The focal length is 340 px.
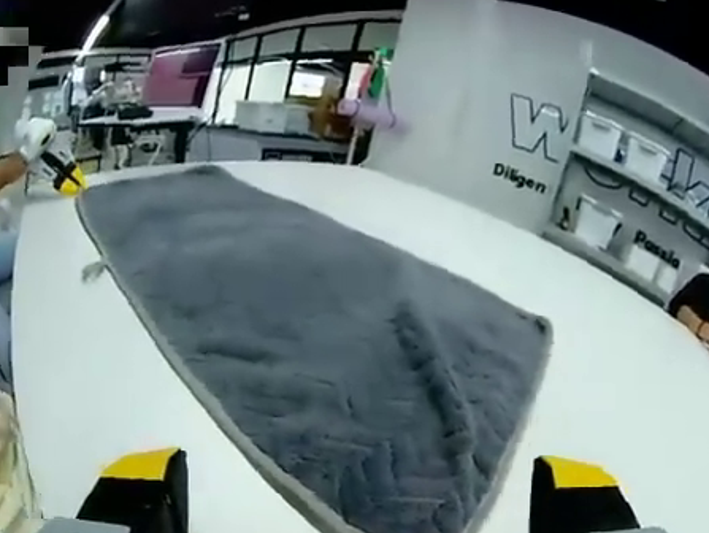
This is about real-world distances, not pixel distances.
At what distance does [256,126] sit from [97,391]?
2.453 meters

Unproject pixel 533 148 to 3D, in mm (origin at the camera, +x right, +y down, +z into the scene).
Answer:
(1389, -964, 2262)

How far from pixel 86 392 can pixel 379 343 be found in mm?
207

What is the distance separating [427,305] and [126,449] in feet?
0.902

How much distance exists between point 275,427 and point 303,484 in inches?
1.46

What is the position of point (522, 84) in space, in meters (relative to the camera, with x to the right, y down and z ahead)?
(1.327, -1.498, 2.173)

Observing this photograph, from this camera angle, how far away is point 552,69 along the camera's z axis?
199.0 centimetres

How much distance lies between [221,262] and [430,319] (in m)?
0.206

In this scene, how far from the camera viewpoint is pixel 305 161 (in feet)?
8.483

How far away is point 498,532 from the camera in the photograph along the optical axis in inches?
4.63

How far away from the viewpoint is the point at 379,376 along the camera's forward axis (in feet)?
0.705

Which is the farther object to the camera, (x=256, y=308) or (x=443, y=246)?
(x=443, y=246)

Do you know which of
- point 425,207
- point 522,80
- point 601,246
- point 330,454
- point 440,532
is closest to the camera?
point 440,532

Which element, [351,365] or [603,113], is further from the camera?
[603,113]

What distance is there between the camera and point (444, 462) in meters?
0.156

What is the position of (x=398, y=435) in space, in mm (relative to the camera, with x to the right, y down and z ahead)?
(25, 94, 170)

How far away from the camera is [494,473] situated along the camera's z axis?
0.154 meters

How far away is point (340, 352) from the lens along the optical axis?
23.0 cm

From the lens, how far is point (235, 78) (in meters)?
4.641

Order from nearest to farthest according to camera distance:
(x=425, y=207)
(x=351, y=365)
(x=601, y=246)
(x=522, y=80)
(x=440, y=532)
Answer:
(x=440, y=532) < (x=351, y=365) < (x=425, y=207) < (x=601, y=246) < (x=522, y=80)

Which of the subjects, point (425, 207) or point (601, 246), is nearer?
point (425, 207)

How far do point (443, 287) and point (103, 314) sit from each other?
333 millimetres

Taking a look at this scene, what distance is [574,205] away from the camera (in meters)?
2.128
